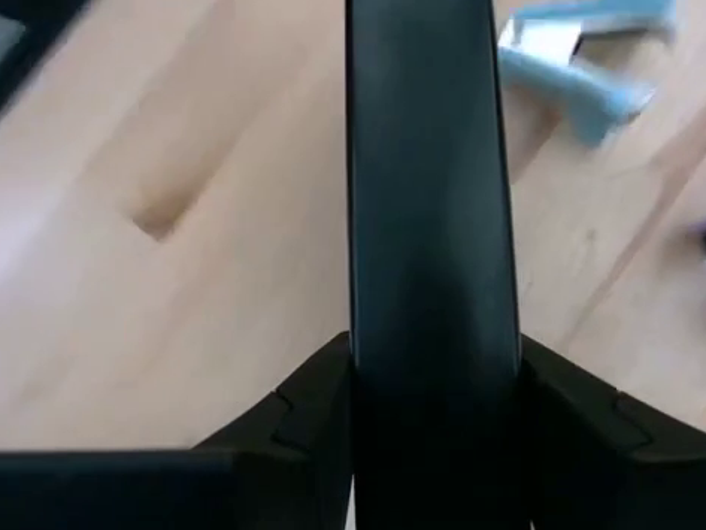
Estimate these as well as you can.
> For this image, determine the depth of the black stapler seen at (430, 206). Answer in a sentence.
The black stapler seen at (430, 206) has a depth from the camera of 8.7 centimetres.
> For this image, determine the depth of pixel (600, 96). Answer in a sentence.
Pixel (600, 96) has a depth from the camera of 14.3 centimetres.
> For this image, determine the depth of pixel (673, 105). Answer in a sentence.
Pixel (673, 105) has a depth from the camera of 16.3 centimetres.
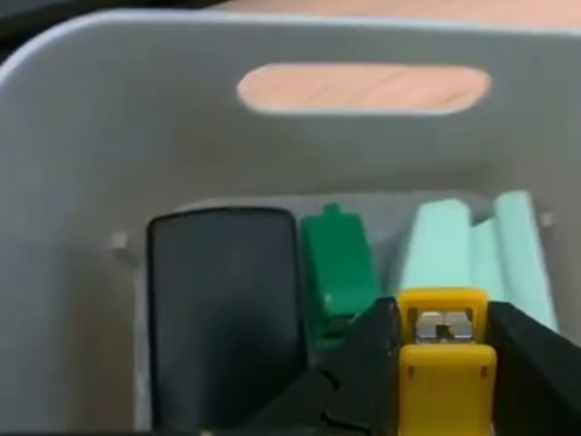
> For this image, determine the depth of the yellow stapler seen at (445, 375). Answer in a sentence.
The yellow stapler seen at (445, 375) has a depth from the camera of 8.3 centimetres.
> For this image, determine the depth of pixel (567, 15). Answer in a sentence.
Pixel (567, 15) has a depth from the camera of 20.5 centimetres.
> For this image, determine the depth of pixel (504, 32). Answer in a sentence.
Pixel (504, 32) has a depth from the camera of 10.2 centimetres.
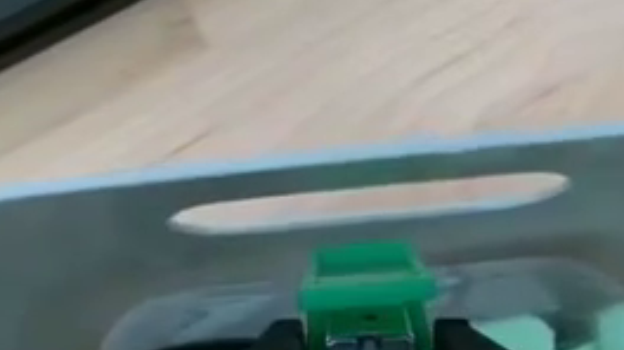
> For this image, determine the depth of pixel (561, 22). Answer in a sentence.
Pixel (561, 22) has a depth from the camera of 17.9 centimetres.
> For this image, determine the depth of pixel (622, 48). Answer in a sentence.
Pixel (622, 48) has a depth from the camera of 17.7 centimetres.
> For this image, determine the depth of pixel (325, 334). Answer in a sentence.
Pixel (325, 334) has a depth from the camera of 9.8 centimetres.
